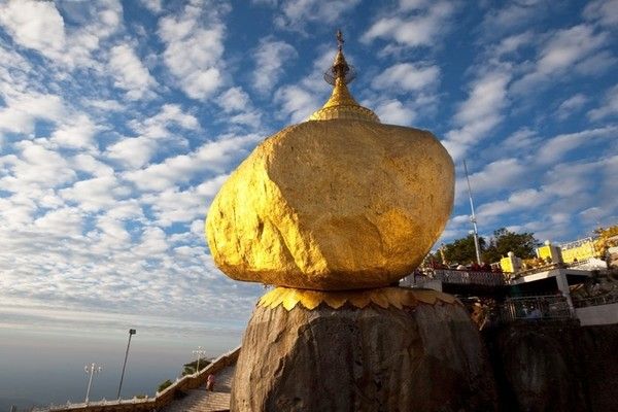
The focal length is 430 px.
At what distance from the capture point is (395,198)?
10.5 m

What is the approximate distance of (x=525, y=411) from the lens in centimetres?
1137

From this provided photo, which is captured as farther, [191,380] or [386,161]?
[191,380]

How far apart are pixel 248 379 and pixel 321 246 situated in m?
4.05

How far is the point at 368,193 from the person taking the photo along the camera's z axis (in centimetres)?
1039

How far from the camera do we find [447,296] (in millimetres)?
12359

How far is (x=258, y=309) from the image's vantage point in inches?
484

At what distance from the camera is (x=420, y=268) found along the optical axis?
2100 cm

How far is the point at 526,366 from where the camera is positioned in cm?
1180

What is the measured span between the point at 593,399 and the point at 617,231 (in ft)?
56.4

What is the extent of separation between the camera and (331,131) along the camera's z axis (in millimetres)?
10930

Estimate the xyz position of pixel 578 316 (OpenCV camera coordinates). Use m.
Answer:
(9.93, 4.08, 15.80)

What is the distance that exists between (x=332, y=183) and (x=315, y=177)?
43 centimetres

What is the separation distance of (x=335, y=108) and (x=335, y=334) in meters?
8.74

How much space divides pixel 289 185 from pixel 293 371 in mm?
4474

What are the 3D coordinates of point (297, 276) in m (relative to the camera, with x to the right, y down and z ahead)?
(-0.29, 1.74, 10.55)

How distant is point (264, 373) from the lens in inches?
420

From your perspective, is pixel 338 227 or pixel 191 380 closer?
pixel 338 227

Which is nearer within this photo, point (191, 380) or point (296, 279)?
point (296, 279)

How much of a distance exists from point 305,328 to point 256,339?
1.68 meters

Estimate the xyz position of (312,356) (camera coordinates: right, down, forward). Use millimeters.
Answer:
(86, 3620, 10281)
